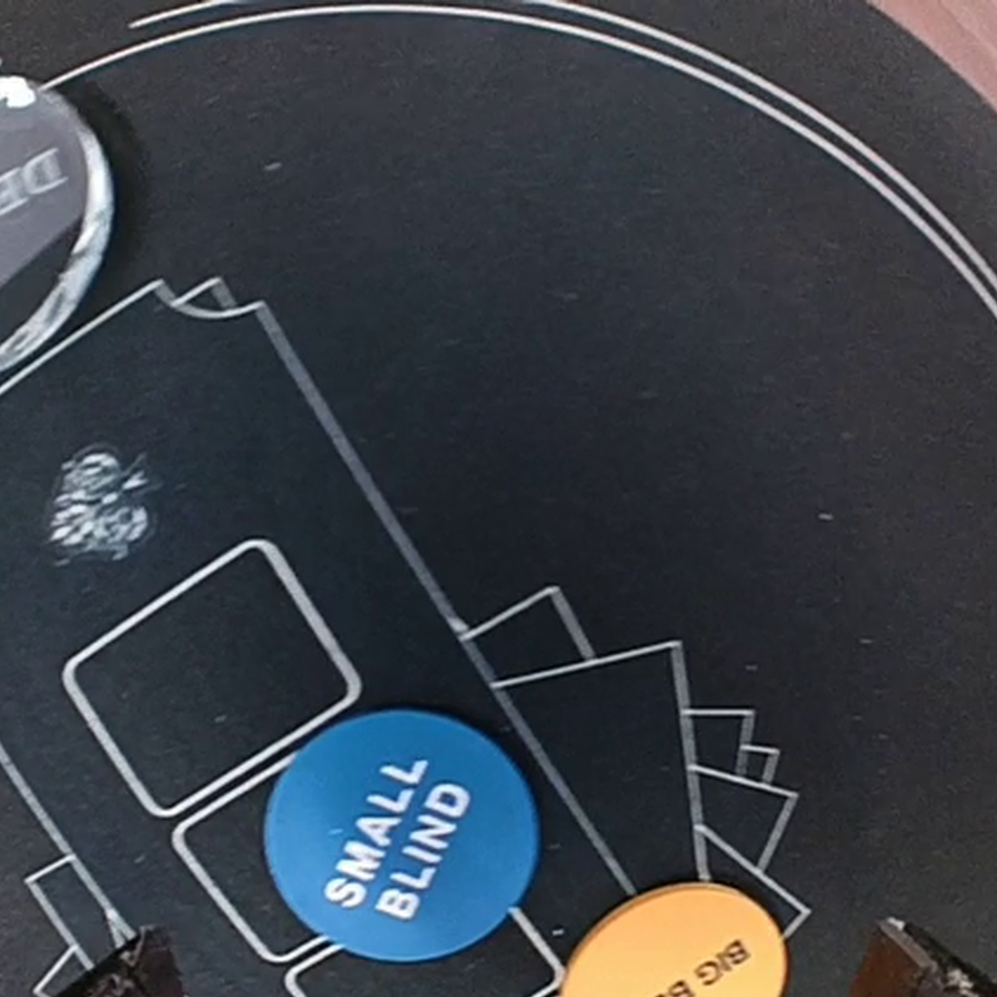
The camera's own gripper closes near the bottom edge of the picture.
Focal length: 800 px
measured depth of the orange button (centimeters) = 14.5
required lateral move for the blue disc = left
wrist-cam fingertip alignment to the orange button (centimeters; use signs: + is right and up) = [3.1, -5.0]
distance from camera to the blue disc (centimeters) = 13.5
